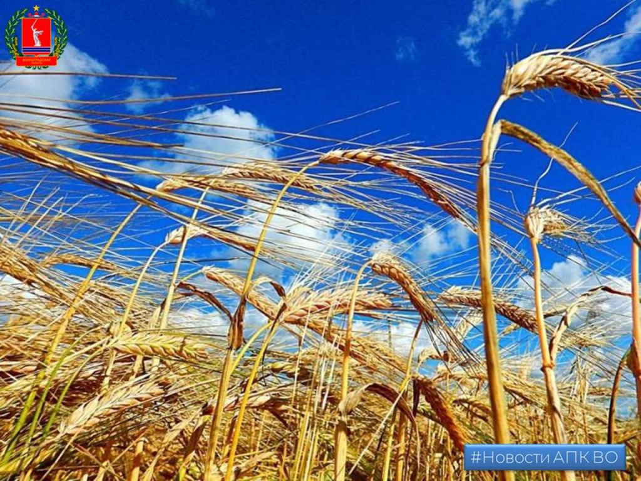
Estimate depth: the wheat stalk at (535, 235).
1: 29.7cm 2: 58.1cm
2
